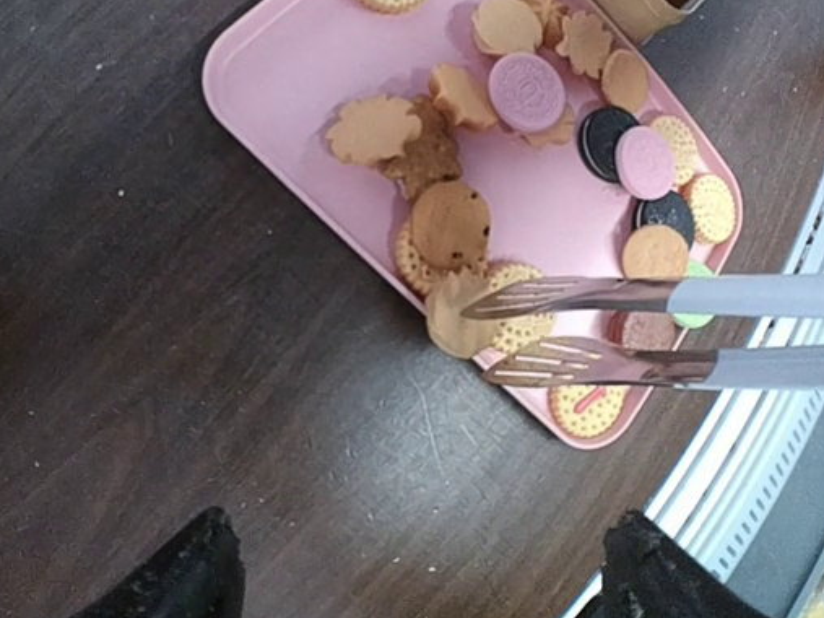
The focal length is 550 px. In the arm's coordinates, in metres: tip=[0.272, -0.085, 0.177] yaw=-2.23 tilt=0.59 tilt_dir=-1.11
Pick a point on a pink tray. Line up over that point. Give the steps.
Pink tray: pixel (307, 52)
Going straight down, the gripper lands at: (323, 404)
Gap right in the picture ≈ -0.014 m
Gap up in the picture ≈ 0.175 m
Picture right, in the arm's axes = (cos(yaw), sin(yaw)) = (cos(-2.23), sin(-2.23)) = (-0.612, -0.790)
Picture up, in the arm's axes = (-sin(yaw), cos(yaw)) = (0.790, -0.612)
Move = gap right * picture right + gap up * picture up = -0.014 * (-0.612, -0.790) + 0.175 * (0.790, -0.612) = (0.147, -0.096) m
Target = tip + move = (0.272, -0.085) + (0.147, -0.096) = (0.419, -0.181) m
Distance to move = sqrt(0.147^2 + (-0.096)^2) = 0.176 m
Lined up already (within 0.02 m)? 0.176 >= 0.02, so no
